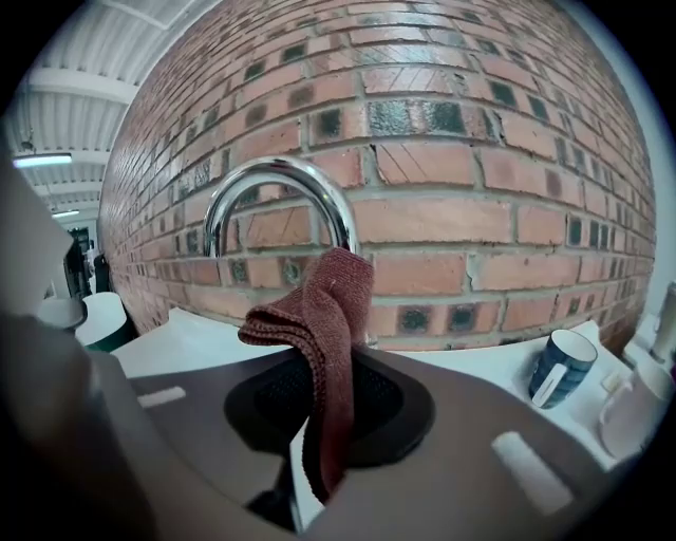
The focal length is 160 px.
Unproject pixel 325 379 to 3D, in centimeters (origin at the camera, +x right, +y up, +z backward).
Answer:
(-0.6, -6.0, -7.5)

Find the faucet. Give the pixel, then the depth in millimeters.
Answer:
(278, 168), 96 millimeters

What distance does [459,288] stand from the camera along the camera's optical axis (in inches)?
6.47

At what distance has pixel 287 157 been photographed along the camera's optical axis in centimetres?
9.4

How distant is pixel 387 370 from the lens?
0.218 feet

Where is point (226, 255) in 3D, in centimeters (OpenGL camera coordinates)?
(-18.7, 2.2, -23.7)

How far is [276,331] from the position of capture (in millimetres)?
86

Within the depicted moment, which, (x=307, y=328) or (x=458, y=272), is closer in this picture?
(x=307, y=328)

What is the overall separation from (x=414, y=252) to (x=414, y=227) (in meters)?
0.027

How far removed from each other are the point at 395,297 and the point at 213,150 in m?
0.376

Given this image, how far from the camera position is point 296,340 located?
8.0 centimetres

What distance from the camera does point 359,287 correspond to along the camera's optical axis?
96 mm

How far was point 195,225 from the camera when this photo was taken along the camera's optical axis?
0.244 meters

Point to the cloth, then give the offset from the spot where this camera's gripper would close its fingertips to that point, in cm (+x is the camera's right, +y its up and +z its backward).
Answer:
(322, 350), offset (-0.1, 1.0, 2.9)

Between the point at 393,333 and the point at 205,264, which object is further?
the point at 205,264

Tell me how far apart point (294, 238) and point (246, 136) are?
7.12 inches

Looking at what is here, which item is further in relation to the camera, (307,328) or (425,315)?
(425,315)

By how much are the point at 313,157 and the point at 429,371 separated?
0.225m

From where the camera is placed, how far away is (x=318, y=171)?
0.317ft
